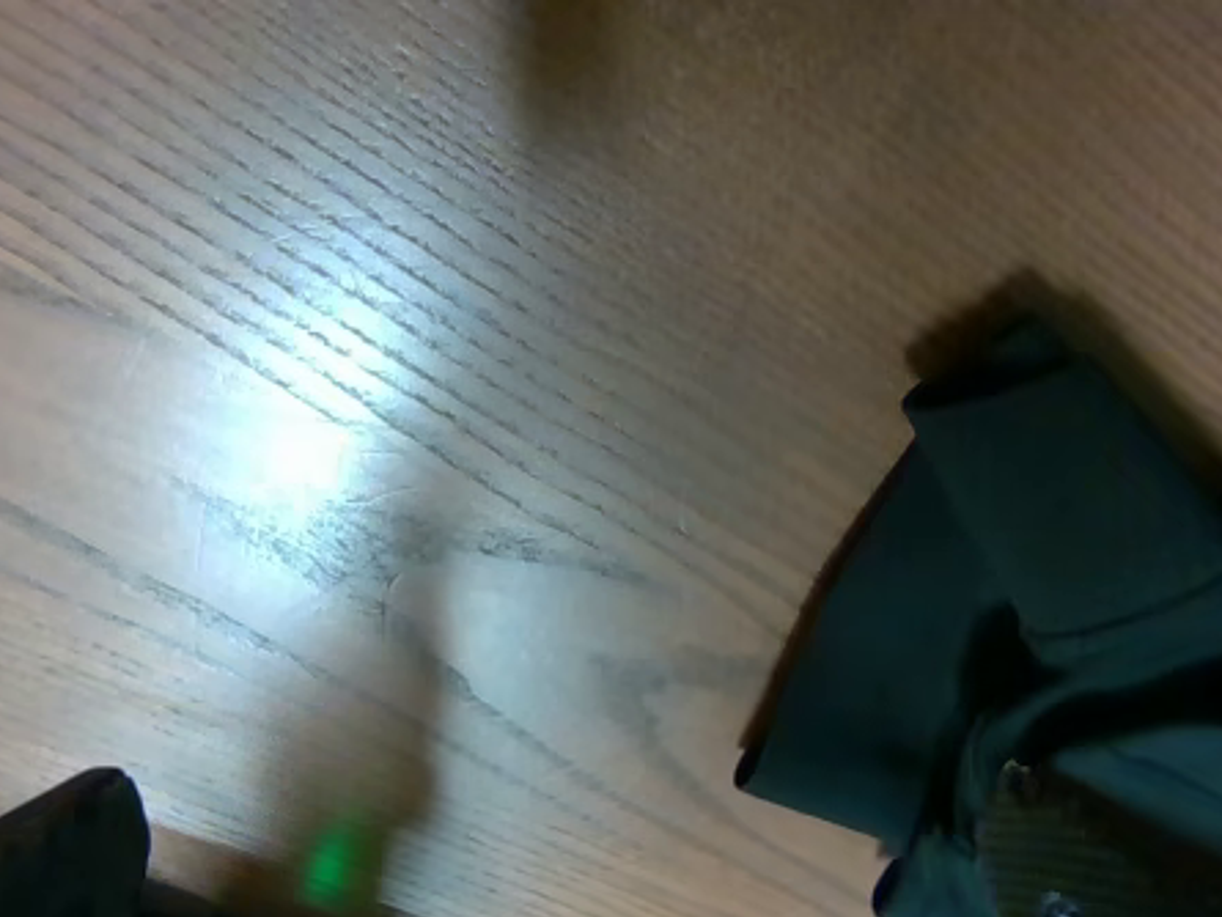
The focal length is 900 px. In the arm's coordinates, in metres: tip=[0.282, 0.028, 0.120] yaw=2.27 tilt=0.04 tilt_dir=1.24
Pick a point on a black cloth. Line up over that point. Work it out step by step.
Black cloth: at (1061, 616)
Where the gripper would land: (549, 373)
Offset right in the image ~ 0.117 m
Offset up in the image ~ -0.043 m
Image right, in the arm's axes = (cos(yaw), sin(yaw)) = (cos(2.27), sin(2.27)) = (-0.644, 0.765)
Image up, in the arm's axes = (-sin(yaw), cos(yaw)) = (-0.765, -0.644)
Move = offset right * image right + offset up * image up = 0.117 * (-0.644, 0.765) + (-0.043) * (-0.765, -0.644) = (-0.042, 0.117) m
Target = tip + move = (0.282, 0.028) + (-0.042, 0.117) = (0.240, 0.145) m
Length of the move = sqrt((-0.042)**2 + 0.117**2) = 0.124 m
Lined up before moving (within 0.02 m)? 0.124 >= 0.02, so no
